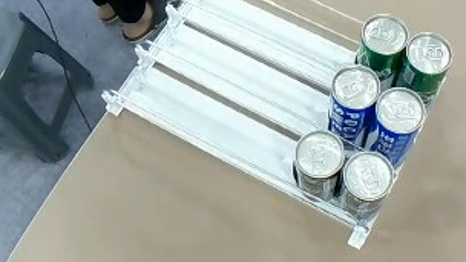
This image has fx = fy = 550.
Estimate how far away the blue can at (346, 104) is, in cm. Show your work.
Real span ≈ 4.2 cm
Opposite edges: (331, 101), (372, 109)
Span in pixels = √((372 - 331)² + (109 - 101)²) = 42 px
Distance = focal length × real span / span in pixels = 550 × 4.2 / 42 = 55.0 cm
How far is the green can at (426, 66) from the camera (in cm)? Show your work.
Real span ≈ 4.8 cm
Opposite edges: (405, 57), (446, 75)
Span in pixels = √((446 - 405)² + (75 - 57)²) = 45 px
Distance = focal length × real span / span in pixels = 550 × 4.8 / 45 = 58.7 cm
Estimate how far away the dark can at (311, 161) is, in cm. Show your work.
Real span ≈ 4.7 cm
Opposite edges: (295, 157), (339, 169)
Span in pixels = √((339 - 295)² + (169 - 157)²) = 46 px
Distance = focal length × real span / span in pixels = 550 × 4.7 / 46 = 56.2 cm
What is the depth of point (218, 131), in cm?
70.2
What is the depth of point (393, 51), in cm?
58.6
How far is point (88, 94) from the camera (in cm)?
171.7
